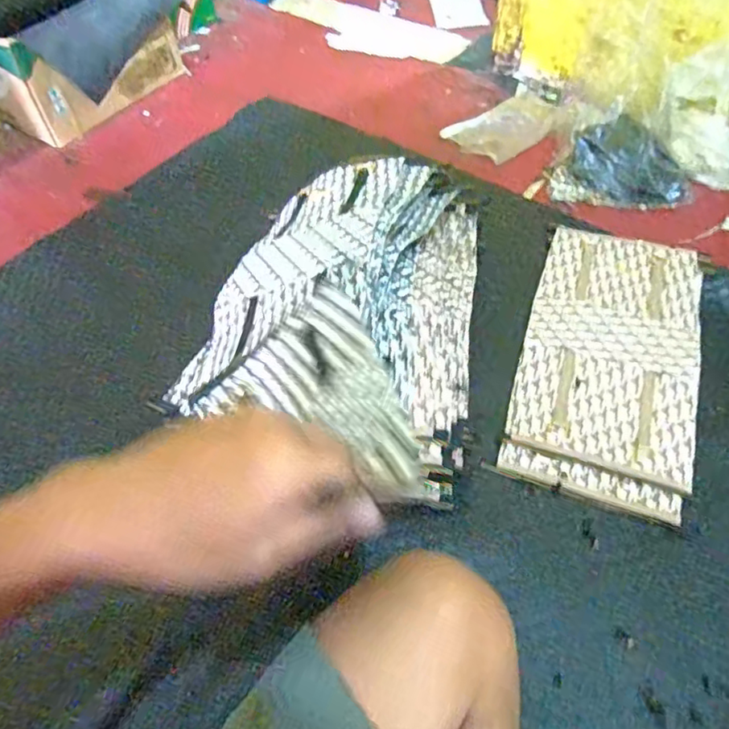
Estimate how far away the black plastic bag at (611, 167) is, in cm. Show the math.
Edges: (548, 181), (690, 181)
True size ~ 24.3 cm
Size in pixels = 690 - 548 = 142 px
Focal length ~ 610 px
Distance = focal length * true size / size in pixels = 610 * 24.3 / 142 = 104.4 cm
